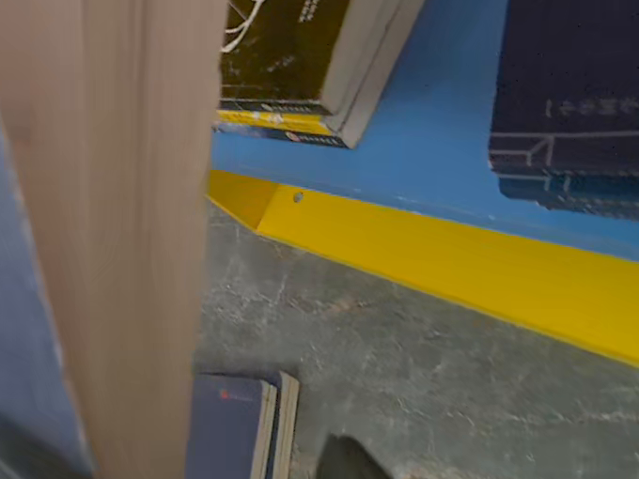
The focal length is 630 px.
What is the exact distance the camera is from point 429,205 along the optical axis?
296 millimetres

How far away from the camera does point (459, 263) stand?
442 millimetres

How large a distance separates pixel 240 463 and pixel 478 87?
0.905 ft

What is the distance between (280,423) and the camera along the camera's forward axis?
464 mm

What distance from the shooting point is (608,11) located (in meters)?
0.223

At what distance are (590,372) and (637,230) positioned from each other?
0.159m

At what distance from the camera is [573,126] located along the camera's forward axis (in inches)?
8.79

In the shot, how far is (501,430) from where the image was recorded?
0.400 meters

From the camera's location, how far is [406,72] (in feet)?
1.091

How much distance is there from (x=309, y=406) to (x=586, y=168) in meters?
0.295

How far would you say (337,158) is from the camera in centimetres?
33.8

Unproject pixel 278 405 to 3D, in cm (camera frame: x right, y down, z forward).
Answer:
(-3.4, 10.4, 47.5)

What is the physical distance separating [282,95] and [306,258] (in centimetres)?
22.9

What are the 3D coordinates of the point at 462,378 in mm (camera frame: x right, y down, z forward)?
(70, 68, 423)

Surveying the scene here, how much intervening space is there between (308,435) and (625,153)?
302 mm

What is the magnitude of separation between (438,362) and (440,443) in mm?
43

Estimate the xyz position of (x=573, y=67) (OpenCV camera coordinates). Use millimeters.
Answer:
(73, -52, 226)

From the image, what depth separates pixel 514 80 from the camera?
237 mm
